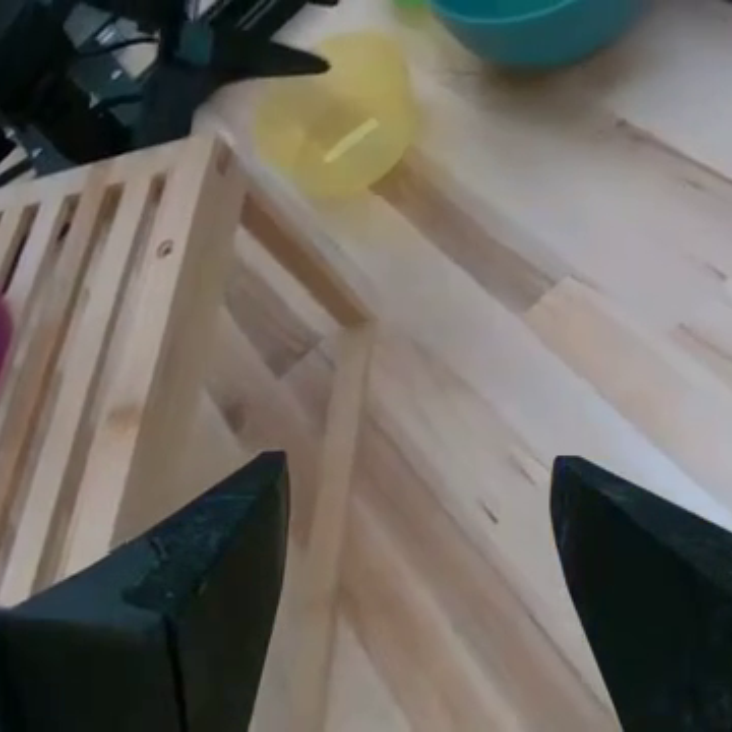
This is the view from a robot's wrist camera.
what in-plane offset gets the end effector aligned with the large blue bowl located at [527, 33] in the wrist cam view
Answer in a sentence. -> Jog 8.6cm right and 10.6cm up.
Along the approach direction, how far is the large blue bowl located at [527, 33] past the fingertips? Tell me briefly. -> Roughly 33.5cm.
